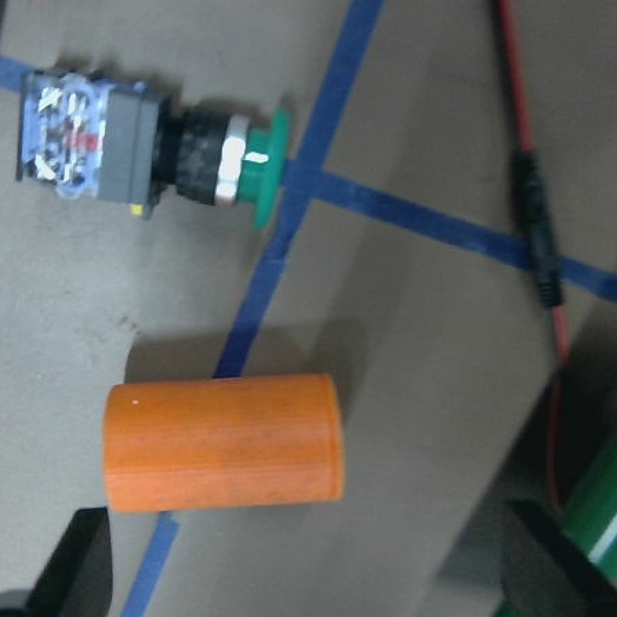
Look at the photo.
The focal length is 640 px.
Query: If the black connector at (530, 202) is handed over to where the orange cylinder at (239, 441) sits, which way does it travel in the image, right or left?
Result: left
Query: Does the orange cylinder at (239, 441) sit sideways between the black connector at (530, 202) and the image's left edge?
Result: yes
